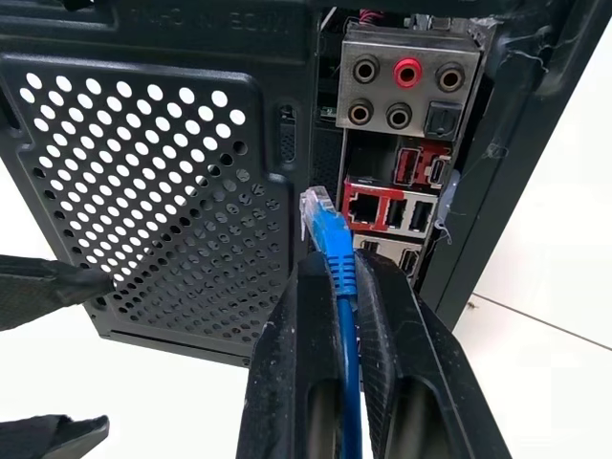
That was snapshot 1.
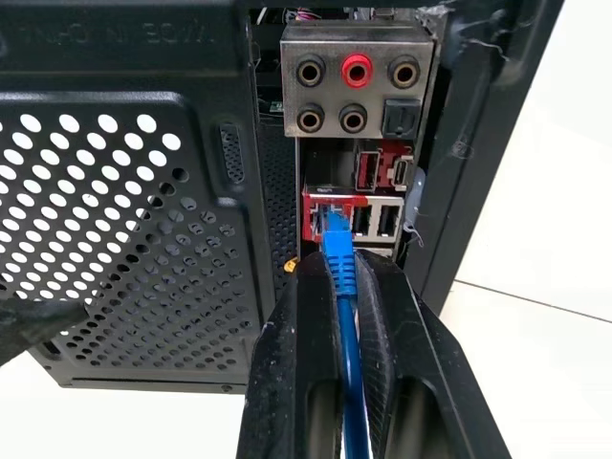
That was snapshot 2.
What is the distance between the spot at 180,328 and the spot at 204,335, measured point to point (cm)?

1.2

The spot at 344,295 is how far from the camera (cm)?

9.1

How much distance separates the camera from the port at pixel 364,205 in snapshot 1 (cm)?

13.9

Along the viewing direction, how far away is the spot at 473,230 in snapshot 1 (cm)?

13.1

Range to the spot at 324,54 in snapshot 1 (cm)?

11.2

